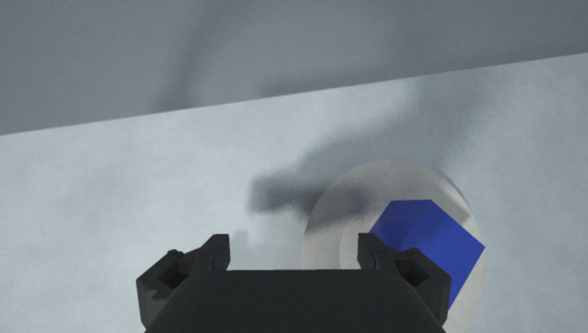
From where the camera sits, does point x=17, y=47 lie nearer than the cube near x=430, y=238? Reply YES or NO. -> NO.
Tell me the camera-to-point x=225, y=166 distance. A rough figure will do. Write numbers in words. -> Twenty centimetres.
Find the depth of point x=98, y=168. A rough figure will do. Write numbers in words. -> Nineteen centimetres.
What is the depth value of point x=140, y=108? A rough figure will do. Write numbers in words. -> One hundred three centimetres.
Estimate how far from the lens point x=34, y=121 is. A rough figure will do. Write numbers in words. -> Ninety-six centimetres.
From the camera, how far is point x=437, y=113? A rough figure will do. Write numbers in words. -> Twenty-four centimetres.
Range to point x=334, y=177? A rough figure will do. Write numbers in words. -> Twenty-one centimetres.
